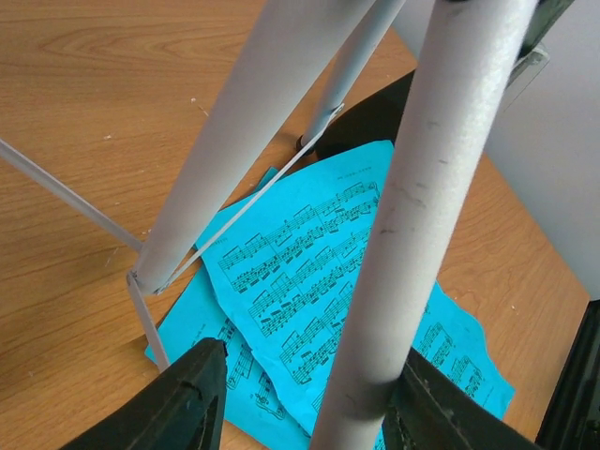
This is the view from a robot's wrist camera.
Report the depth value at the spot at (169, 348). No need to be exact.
~225 mm
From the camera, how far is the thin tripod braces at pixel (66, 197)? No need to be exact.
~236 mm
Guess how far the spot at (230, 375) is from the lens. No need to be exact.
~236 mm
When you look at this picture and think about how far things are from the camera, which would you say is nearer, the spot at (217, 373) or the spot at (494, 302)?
The spot at (217, 373)
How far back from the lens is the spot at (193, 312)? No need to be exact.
~243 mm
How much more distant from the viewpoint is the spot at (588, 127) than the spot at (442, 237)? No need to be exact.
~499 mm
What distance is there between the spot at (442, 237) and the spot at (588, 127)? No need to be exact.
~675 mm
